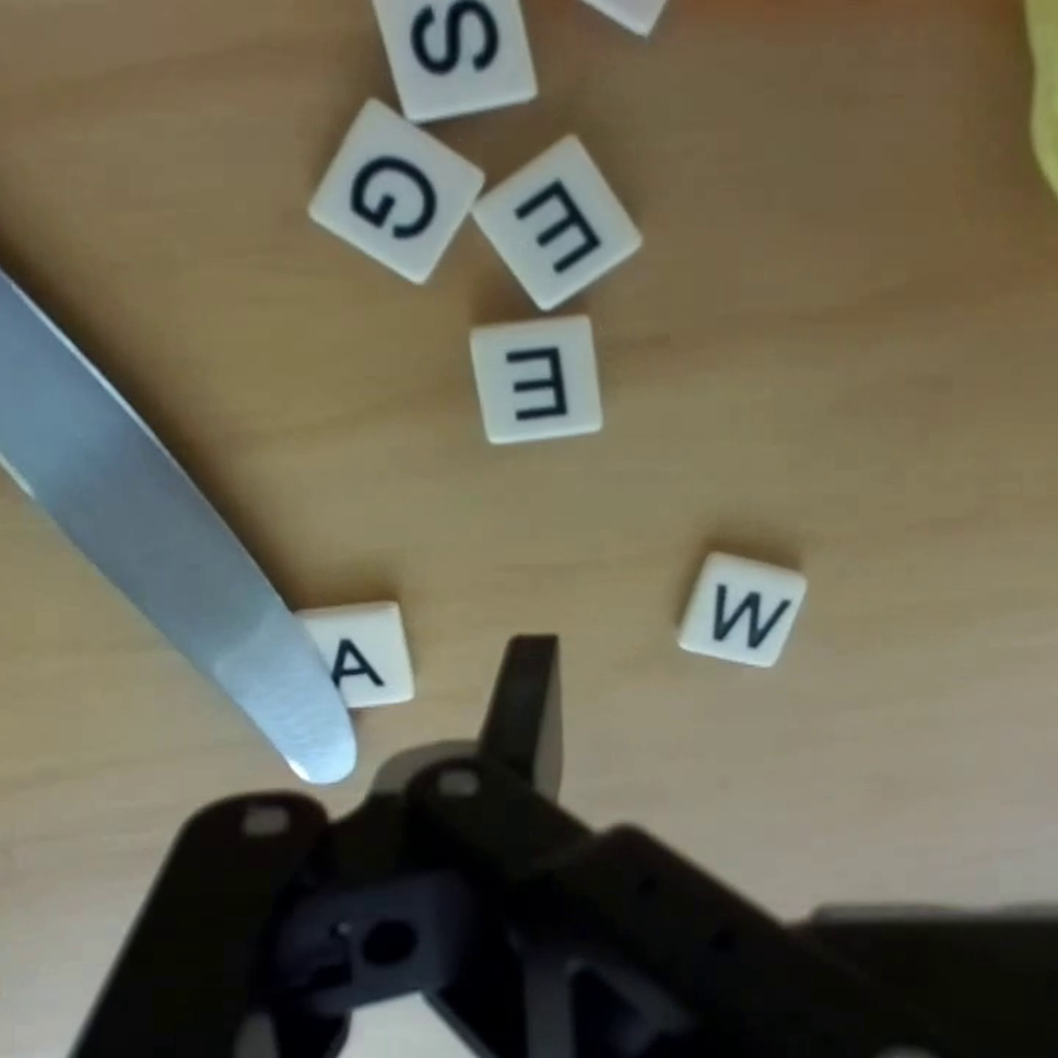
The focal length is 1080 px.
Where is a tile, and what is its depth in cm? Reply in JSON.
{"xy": [401, 185], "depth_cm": 15.2}
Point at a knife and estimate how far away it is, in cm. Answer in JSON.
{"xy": [3, 369], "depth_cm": 15.6}
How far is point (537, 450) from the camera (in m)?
0.175
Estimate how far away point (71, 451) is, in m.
0.163
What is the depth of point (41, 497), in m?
0.165
